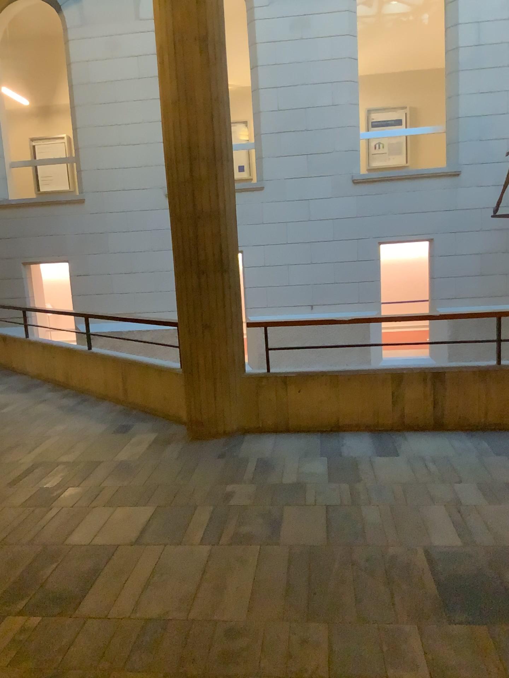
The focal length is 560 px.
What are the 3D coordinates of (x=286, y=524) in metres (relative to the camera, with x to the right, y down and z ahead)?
(0.18, 1.06, 3.10)

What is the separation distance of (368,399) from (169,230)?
2.11 meters

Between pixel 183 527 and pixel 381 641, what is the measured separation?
1.32m

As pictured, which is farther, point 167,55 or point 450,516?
point 167,55

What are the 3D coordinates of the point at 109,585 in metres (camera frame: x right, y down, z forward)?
(-0.67, 1.18, 2.62)

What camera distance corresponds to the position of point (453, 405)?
4527 mm

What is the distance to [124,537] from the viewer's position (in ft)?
10.1

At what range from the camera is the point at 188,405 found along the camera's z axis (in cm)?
473

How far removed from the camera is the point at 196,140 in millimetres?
4320

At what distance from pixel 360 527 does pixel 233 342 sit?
6.52ft

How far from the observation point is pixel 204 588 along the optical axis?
8.41 feet

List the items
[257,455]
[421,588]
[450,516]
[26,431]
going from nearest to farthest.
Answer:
[421,588] → [450,516] → [257,455] → [26,431]

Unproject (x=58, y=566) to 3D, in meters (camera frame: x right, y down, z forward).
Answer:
(-0.97, 1.18, 2.81)

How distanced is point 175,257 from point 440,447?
2466 mm

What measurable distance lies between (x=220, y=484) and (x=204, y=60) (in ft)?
10.2

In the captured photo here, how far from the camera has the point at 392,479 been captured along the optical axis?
362 cm

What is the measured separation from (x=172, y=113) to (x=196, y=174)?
48cm

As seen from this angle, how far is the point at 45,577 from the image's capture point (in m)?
2.73

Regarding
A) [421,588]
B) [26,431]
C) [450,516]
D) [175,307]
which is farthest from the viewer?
[26,431]

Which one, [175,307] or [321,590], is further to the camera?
[175,307]

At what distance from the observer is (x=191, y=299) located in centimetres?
451

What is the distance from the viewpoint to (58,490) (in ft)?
12.3
